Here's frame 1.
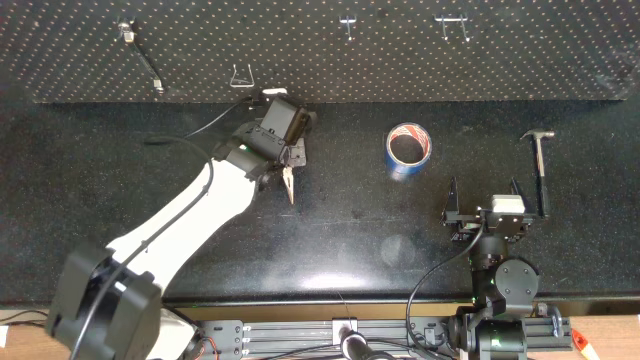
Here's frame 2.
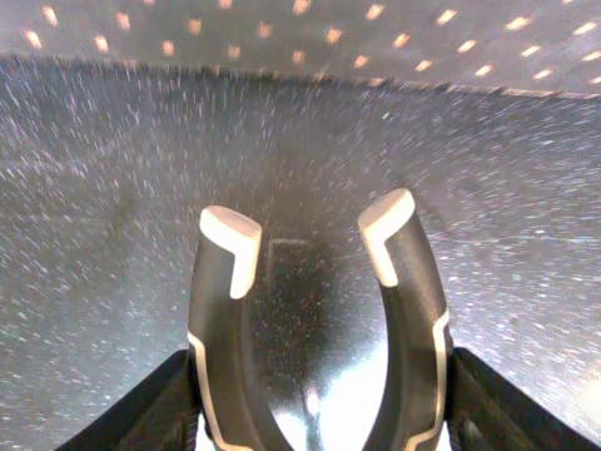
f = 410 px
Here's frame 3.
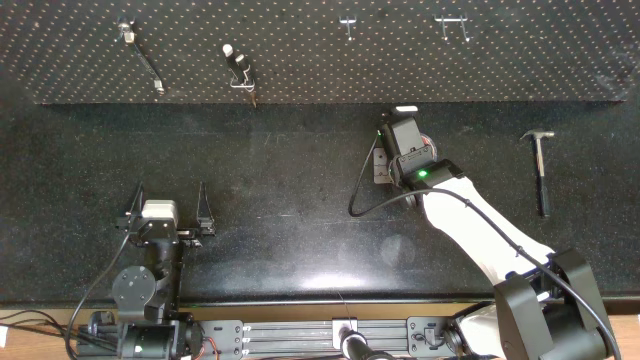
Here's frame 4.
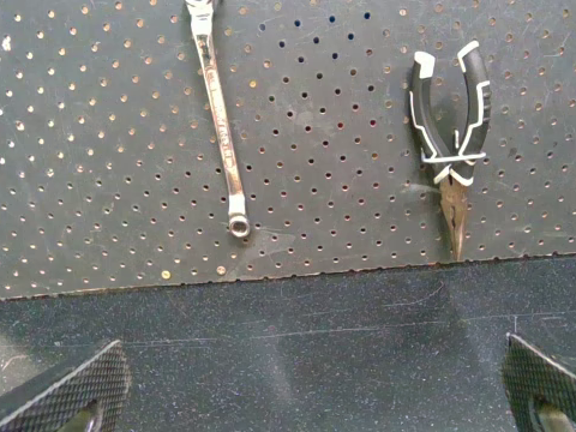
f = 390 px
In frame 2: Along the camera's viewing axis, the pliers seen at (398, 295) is 8.7 cm out.
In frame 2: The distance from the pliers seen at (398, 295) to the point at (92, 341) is 13.3 cm.
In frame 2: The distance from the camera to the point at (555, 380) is 17.1 cm.
